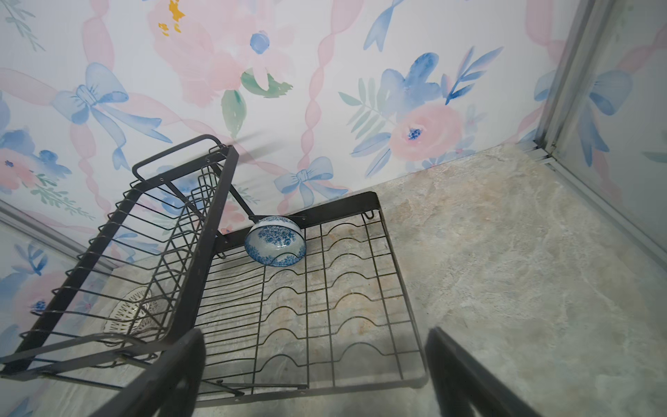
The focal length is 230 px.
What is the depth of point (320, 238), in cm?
50.2
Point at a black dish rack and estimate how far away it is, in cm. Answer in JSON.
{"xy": [306, 329], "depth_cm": 38.2}
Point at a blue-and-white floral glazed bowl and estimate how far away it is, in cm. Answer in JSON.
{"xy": [274, 239], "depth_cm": 49.6}
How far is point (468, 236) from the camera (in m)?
0.398
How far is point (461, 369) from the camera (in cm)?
7.3
